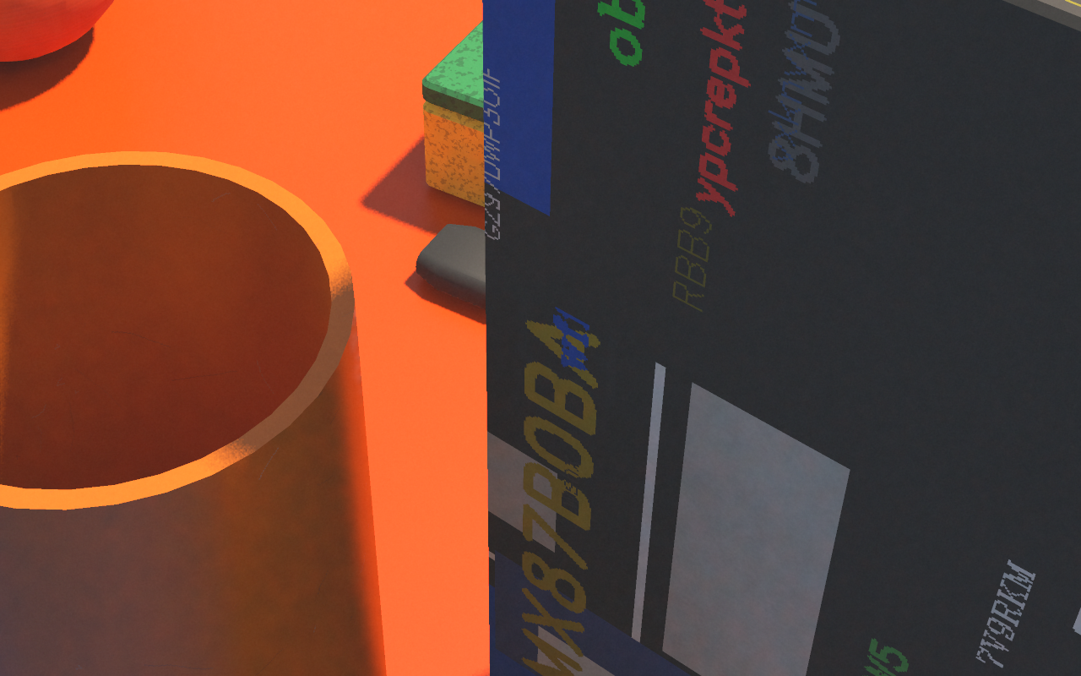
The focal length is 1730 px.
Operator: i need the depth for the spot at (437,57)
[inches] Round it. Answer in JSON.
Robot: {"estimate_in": 18}
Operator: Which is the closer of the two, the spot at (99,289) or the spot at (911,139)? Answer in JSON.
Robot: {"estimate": "spot at (911,139)"}
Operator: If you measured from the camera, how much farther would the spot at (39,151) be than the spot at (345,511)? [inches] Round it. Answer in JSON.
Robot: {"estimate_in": 8}
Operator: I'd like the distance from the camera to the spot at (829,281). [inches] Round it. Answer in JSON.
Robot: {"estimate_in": 7}
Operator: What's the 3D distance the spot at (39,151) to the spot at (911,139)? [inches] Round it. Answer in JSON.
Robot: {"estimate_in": 12}
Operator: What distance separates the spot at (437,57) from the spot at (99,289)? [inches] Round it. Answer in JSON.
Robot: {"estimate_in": 8}
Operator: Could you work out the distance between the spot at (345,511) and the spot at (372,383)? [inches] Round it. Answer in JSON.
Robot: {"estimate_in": 5}
